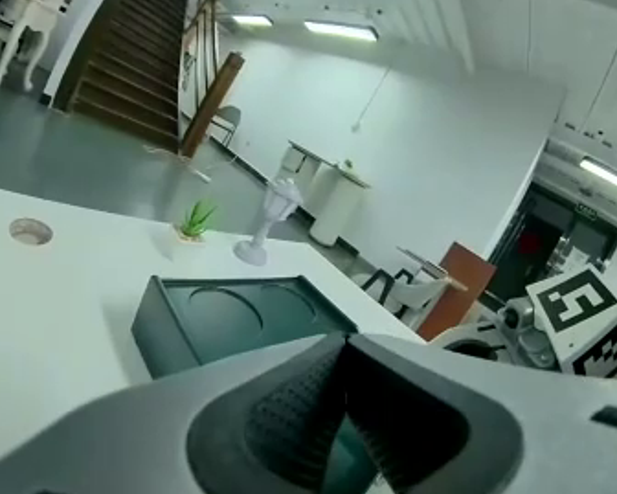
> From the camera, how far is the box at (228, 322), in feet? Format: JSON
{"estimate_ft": 0.9}
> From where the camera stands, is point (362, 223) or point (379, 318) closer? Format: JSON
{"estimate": "point (379, 318)"}
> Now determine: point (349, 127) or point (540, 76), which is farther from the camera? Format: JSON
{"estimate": "point (349, 127)"}
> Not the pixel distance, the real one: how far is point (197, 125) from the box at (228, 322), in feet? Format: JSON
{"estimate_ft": 9.9}
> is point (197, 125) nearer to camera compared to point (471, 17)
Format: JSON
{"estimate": false}
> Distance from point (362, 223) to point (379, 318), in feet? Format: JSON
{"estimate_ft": 7.6}
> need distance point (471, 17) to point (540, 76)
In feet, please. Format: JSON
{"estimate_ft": 3.1}
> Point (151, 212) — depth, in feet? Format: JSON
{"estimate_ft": 5.4}
